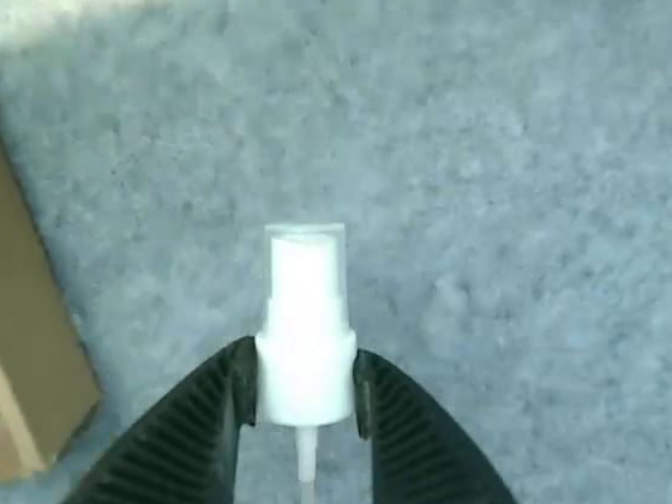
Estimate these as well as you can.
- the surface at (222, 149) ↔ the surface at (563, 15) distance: 101 millimetres
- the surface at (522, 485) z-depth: 192 millimetres
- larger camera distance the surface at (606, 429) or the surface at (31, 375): The surface at (606, 429)
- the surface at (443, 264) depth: 168 millimetres
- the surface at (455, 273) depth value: 168 millimetres
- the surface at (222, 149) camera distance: 160 millimetres
